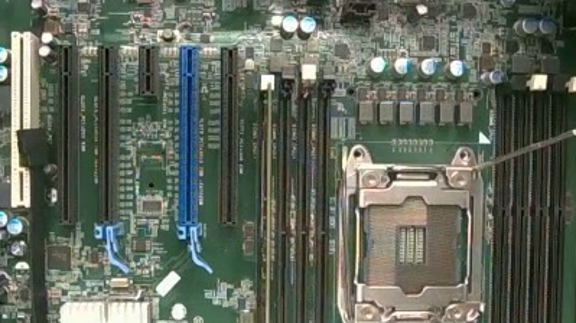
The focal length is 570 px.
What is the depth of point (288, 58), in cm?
29.2
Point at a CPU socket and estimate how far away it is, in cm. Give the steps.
Location: (412, 219)
Edge pixels: (338, 244), (481, 244)
Apparent size = 481 - 338 = 143 px
Actual size ≈ 7.6 cm
Distance = focal length * actual size / apparent size = 570 * 7.6 / 143 = 30.3 cm
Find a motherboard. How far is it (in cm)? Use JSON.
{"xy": [273, 139], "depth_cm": 29.2}
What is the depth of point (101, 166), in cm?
28.8
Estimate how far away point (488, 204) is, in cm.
29.9
